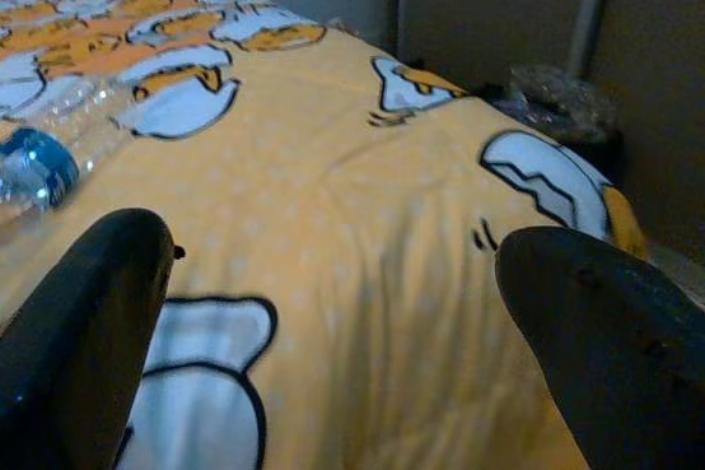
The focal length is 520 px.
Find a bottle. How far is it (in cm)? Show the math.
Pixel: (8, 185)
Endpoints: (4, 140), (50, 208)
Span in the image = √((50 - 4)² + (208 - 140)²) = 82 px
Physical span ≈ 6.1 cm
Depth = focal length × physical span / span in the image = 520 × 6.1 / 82 = 38.7 cm
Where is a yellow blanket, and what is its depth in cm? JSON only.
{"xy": [341, 362], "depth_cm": 31.1}
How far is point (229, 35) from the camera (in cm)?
69.5
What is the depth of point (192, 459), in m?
0.28
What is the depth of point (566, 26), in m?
1.08
